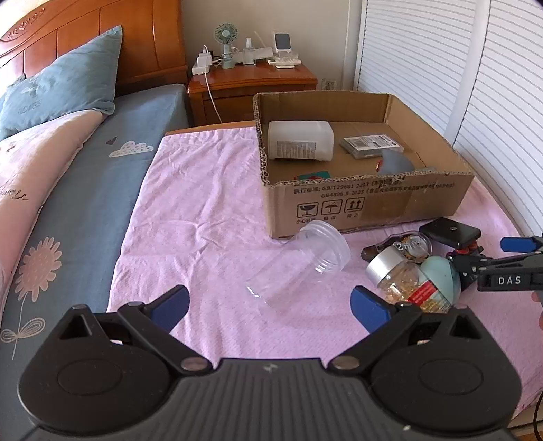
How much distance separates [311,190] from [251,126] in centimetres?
26.8

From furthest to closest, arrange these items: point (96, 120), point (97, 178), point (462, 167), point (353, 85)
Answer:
point (353, 85) > point (96, 120) > point (97, 178) > point (462, 167)

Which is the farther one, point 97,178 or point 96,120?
point 96,120

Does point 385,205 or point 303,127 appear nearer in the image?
point 385,205

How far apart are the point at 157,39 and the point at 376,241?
1056mm

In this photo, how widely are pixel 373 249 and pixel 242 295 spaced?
5.36 inches

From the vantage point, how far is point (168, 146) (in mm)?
403

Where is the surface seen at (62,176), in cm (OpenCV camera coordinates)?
(-55.2, -12.1, 50.7)

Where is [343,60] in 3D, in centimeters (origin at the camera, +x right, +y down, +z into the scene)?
(37.4, -83.5, 111.8)

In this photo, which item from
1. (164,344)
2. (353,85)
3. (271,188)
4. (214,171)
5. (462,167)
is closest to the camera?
(164,344)

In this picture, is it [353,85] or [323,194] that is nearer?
[323,194]

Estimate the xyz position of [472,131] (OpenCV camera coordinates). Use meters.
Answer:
(0.523, -0.236, 0.491)

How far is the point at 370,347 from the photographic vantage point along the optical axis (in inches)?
2.53

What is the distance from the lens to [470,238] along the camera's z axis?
0.702 feet

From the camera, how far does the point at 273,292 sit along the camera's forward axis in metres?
0.23

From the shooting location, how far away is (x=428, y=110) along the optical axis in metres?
0.69

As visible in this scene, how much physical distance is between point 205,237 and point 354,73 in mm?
1290

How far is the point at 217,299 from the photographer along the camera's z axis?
0.23m

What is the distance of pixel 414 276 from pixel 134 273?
0.27 metres

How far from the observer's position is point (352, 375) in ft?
0.18

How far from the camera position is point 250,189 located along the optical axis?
32.5 centimetres

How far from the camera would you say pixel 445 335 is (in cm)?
6.3

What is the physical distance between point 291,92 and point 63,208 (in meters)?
0.52
